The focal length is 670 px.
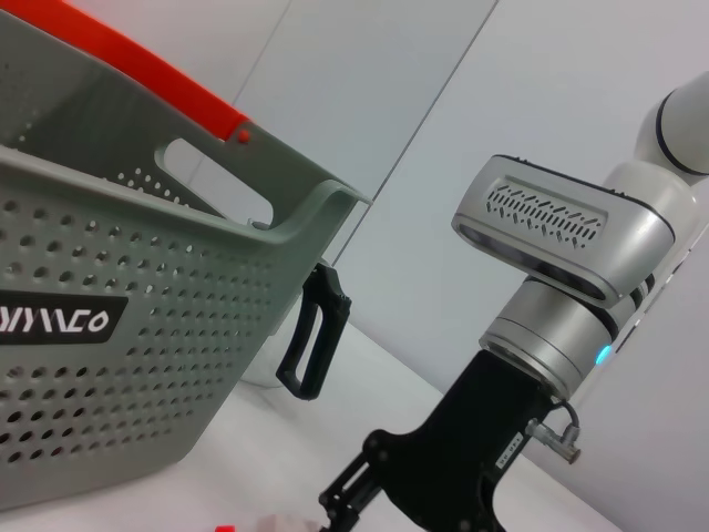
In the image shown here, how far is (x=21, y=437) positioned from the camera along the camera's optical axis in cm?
26.4

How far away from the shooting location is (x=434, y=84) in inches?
36.06

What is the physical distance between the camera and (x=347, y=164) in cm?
84.6

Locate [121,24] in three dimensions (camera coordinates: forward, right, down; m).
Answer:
(0.491, -0.163, -0.177)

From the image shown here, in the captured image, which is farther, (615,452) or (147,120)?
(615,452)

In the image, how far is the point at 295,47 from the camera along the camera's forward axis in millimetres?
650

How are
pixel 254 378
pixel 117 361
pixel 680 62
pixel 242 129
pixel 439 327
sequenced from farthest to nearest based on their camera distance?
pixel 439 327, pixel 680 62, pixel 254 378, pixel 242 129, pixel 117 361

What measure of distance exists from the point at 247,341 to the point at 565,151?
64.4 centimetres

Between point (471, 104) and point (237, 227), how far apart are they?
709 mm

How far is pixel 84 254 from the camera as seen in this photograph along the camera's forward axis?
0.236 meters

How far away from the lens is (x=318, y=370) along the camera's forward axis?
0.545 m

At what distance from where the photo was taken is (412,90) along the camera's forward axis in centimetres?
87.8

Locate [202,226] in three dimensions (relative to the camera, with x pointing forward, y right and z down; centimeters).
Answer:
(26.9, -5.8, -1.7)

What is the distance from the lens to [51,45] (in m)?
0.442

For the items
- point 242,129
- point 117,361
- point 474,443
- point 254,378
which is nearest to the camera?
point 117,361

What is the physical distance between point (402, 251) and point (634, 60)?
381mm

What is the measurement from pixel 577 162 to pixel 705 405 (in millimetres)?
332

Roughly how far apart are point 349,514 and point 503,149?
2.148ft

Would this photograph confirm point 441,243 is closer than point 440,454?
No

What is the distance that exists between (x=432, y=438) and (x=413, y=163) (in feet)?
2.135

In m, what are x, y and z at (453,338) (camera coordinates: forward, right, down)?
(0.935, 0.147, 0.095)

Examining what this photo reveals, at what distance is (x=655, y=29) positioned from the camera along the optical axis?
0.837 m

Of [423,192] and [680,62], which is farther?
[423,192]
